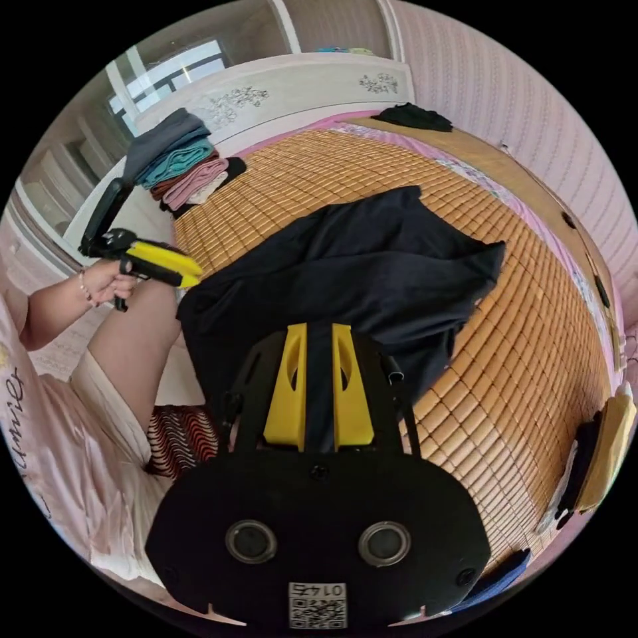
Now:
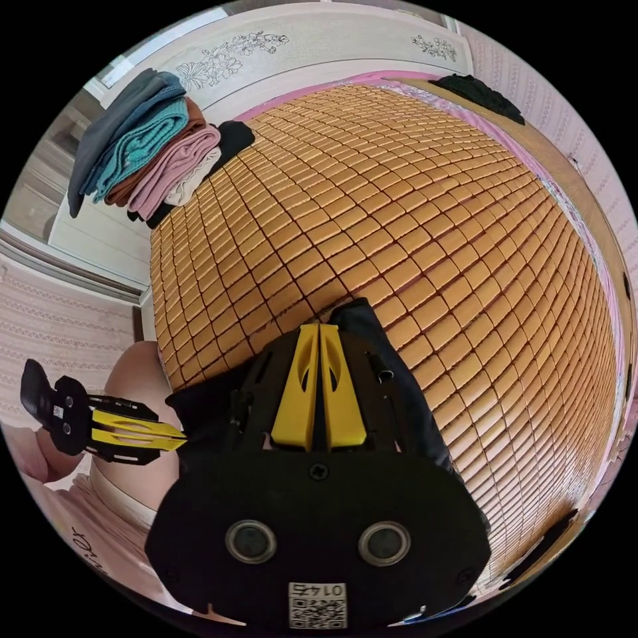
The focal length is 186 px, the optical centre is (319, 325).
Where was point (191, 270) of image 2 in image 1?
[209, 230]
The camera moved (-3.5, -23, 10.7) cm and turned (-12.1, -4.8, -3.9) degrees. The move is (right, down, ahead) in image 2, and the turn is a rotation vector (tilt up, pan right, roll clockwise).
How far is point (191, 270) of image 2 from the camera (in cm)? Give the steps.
In image 1: (209, 230)
Lens distortion: too large to triangulate
Depth by eye ≈ 20.7 cm
